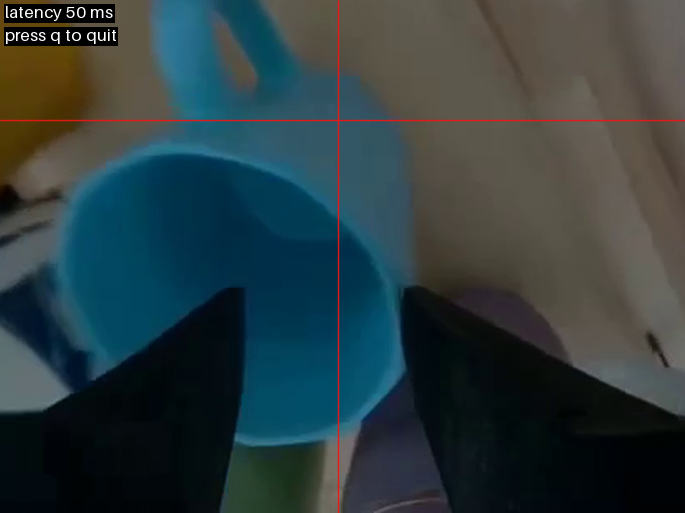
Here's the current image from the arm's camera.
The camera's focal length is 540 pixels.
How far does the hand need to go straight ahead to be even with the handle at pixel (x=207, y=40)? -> about 1.9 centimeters
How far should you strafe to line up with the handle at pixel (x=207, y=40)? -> left 2.6 centimeters
